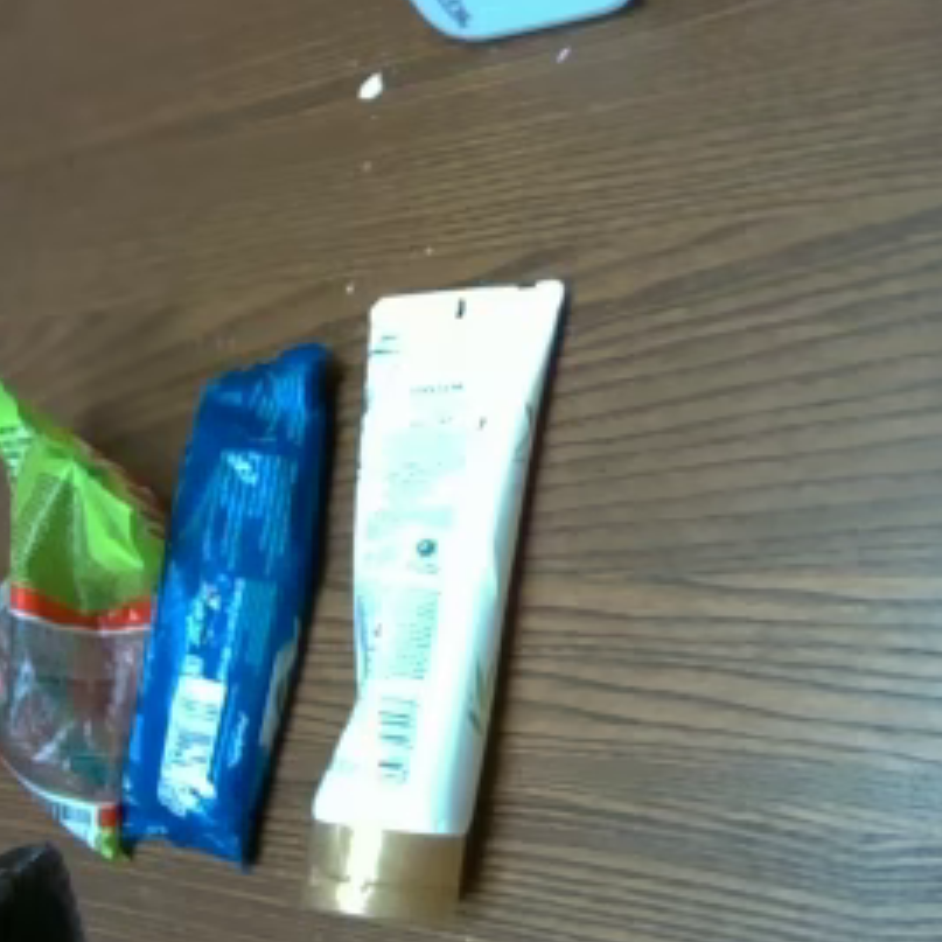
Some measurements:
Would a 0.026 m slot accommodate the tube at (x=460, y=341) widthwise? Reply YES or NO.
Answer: NO
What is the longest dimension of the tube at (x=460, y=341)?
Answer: 0.21 m
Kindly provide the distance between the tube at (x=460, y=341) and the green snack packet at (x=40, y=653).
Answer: 0.18 m
